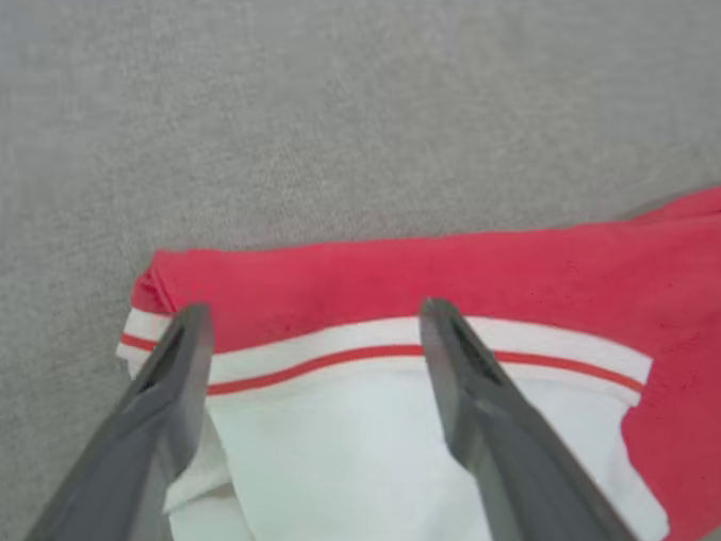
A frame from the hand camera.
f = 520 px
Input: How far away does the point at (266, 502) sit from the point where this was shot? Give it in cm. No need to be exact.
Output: Estimated at 16 cm.
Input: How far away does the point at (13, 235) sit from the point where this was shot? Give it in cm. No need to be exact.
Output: Estimated at 19 cm.
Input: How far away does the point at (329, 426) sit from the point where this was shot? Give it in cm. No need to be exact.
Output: Estimated at 17 cm.
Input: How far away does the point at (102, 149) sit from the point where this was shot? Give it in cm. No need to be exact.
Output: Estimated at 20 cm.
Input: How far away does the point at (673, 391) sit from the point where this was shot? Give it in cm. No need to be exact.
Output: Estimated at 22 cm.
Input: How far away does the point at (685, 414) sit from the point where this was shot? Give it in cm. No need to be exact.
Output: Estimated at 22 cm.
